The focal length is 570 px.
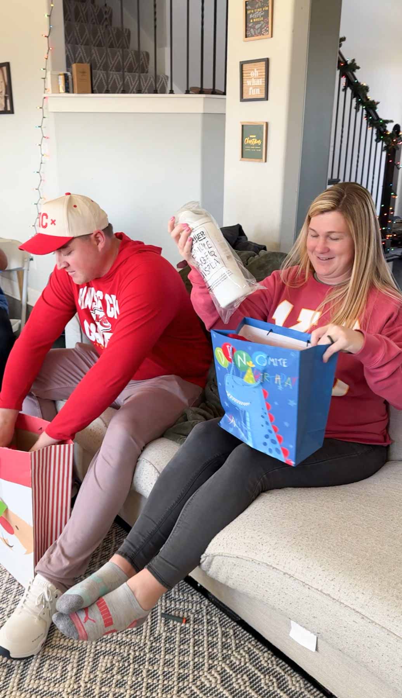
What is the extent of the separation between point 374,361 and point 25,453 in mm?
929

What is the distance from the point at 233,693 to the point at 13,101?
15.1 ft

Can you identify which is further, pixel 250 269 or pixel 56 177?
pixel 56 177

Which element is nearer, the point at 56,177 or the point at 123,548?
the point at 123,548

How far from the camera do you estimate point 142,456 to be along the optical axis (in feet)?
5.51

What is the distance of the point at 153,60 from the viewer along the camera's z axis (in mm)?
5262

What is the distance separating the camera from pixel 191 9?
5305 millimetres

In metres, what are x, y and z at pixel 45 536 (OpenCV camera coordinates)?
(-0.45, 0.54, 1.64)

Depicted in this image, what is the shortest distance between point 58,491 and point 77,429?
0.60ft

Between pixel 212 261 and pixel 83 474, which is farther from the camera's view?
pixel 83 474

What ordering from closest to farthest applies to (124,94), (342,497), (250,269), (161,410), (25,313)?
1. (342,497)
2. (161,410)
3. (250,269)
4. (25,313)
5. (124,94)

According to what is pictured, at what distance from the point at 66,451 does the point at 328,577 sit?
0.79 m

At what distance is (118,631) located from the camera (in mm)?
1403

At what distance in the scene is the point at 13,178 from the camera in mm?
4863

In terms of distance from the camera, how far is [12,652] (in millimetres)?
1445

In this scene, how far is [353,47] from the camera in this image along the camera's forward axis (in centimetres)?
638

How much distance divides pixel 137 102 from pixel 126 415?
2.64 m

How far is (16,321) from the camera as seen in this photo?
2.93 metres

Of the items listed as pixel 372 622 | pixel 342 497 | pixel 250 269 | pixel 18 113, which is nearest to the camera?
pixel 372 622

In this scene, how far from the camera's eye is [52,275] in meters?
2.04

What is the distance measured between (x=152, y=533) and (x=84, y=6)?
17.1 feet

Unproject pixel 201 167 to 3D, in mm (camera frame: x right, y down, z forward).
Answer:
(6, -1133, 3543)

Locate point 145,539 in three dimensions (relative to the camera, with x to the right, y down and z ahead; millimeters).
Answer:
(-143, 493, 1466)
